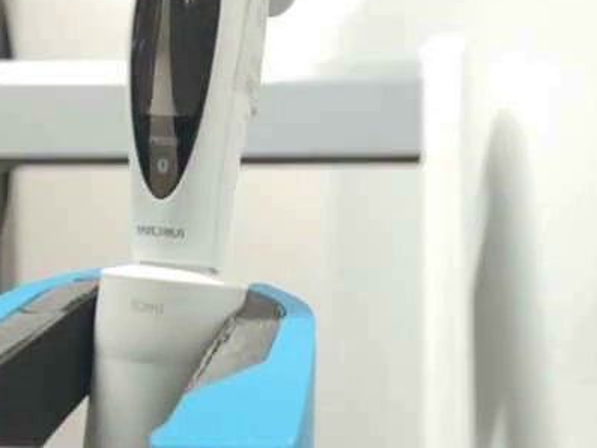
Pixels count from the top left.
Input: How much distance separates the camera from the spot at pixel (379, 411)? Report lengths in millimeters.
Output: 461 mm
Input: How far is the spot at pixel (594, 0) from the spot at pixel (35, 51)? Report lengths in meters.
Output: 1.172 m
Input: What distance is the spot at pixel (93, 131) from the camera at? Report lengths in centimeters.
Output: 33.8 cm
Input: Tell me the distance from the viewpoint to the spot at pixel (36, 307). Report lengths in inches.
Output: 4.6 in
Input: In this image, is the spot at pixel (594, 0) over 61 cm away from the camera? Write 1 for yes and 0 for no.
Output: 0
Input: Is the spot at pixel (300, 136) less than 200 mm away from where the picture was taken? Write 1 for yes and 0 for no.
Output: 0
